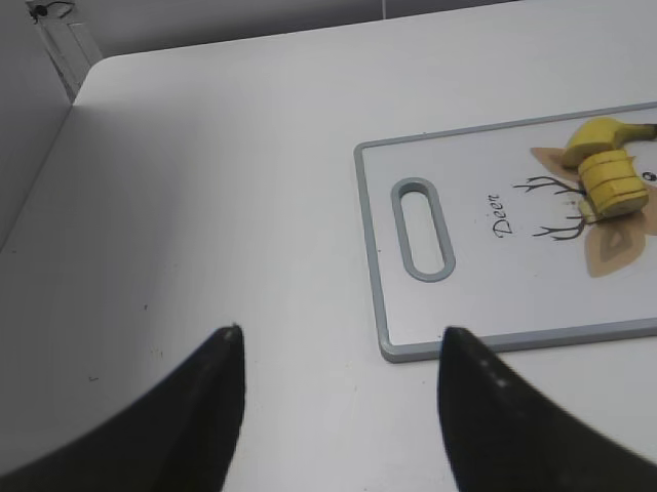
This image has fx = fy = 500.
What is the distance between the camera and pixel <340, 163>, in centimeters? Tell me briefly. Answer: The camera is 48 cm from pixel <340, 163>.
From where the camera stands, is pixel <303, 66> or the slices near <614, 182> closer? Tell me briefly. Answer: The slices near <614, 182> sits closer.
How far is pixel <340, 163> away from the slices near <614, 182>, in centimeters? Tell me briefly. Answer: 23 cm or so.
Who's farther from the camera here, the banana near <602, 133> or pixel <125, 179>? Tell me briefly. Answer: Pixel <125, 179>, it's more distant.
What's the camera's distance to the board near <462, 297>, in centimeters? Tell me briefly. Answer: About 37 cm.
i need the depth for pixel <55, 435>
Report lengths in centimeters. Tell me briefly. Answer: The depth is 34 cm.
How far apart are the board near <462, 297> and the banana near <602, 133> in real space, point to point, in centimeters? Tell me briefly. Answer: Estimated: 19 cm.
